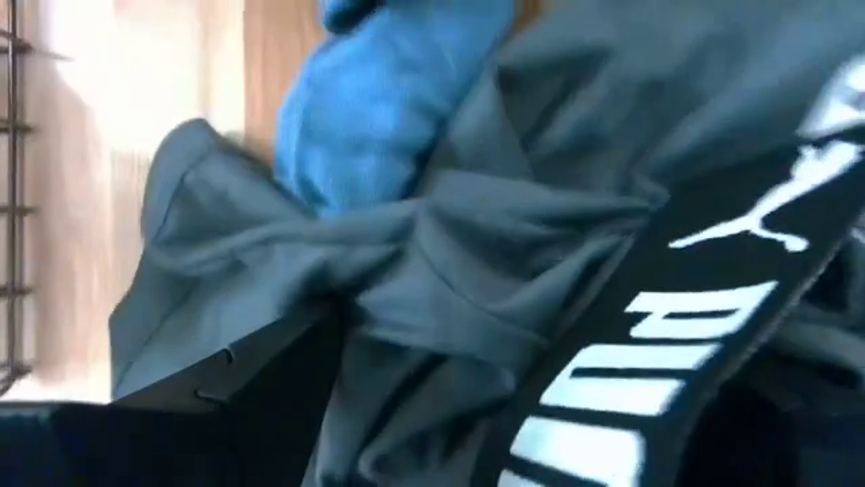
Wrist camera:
tcp to the cloth seen at (x=388, y=75) along the approach axis, how far
Measure in centimetres. Leave out the unit.
1.1
wrist view, how much up or down to line the jaws with the cloth seen at (x=388, y=75)? Measure in centimetres.
up 5.8
Is the cloth seen at (x=388, y=75) on the left or right of the gripper as seen in the photo?
left
